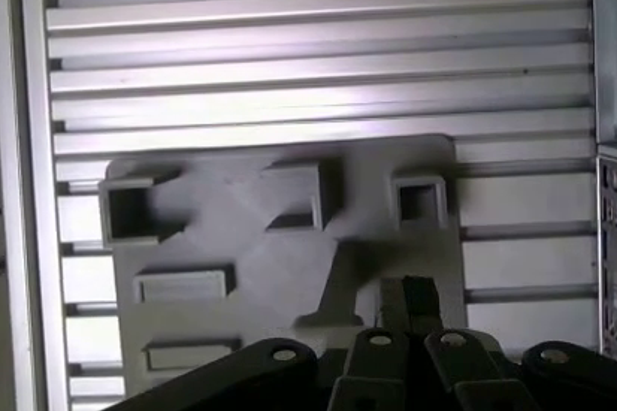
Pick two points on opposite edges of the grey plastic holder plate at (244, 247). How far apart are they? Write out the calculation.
Actual span ≈ 21.5 cm
Edges: (117, 277), (457, 228)
Span in the image = √((457 - 117)² + (277 - 228)²) = 344 px
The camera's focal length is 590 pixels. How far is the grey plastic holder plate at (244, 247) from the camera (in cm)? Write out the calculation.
Depth = focal length · actual span / span in the image = 590 · 21.5 / 344 = 36.9 cm
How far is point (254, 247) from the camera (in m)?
0.364
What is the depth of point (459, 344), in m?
0.120
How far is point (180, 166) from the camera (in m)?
0.367
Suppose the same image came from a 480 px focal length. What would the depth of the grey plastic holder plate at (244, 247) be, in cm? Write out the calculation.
Depth = focal length · actual span / span in the image = 480 · 21.5 / 344 = 30.0 cm
